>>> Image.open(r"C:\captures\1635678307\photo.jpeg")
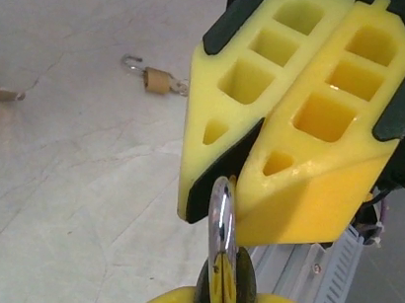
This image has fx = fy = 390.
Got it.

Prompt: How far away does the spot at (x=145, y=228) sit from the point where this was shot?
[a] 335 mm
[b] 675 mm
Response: a

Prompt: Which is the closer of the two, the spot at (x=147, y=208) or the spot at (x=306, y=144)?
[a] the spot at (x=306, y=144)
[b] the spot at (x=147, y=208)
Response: a

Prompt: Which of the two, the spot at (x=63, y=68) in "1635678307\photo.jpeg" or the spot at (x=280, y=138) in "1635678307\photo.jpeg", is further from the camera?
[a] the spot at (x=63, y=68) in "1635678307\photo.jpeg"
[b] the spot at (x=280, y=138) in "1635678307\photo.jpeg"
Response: a

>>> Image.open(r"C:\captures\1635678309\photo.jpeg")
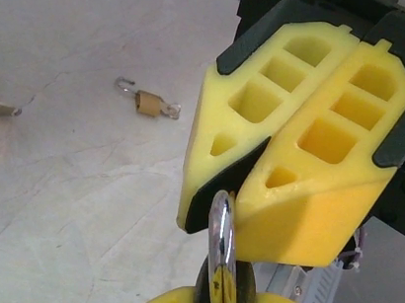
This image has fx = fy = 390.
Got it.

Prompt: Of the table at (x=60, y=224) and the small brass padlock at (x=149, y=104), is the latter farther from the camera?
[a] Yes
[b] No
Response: a

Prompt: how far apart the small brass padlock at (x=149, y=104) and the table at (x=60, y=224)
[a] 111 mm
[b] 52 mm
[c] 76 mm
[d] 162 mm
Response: d

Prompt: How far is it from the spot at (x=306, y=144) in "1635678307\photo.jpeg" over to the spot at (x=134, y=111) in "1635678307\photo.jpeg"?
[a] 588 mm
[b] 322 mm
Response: b

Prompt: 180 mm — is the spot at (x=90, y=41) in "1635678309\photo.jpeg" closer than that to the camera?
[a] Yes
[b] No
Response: b

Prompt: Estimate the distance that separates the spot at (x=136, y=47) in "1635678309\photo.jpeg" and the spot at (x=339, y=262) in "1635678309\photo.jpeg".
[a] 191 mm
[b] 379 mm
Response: b

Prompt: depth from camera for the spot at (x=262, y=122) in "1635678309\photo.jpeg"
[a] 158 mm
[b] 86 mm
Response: b

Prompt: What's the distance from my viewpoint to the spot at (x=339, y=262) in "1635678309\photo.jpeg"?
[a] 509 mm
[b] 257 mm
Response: a

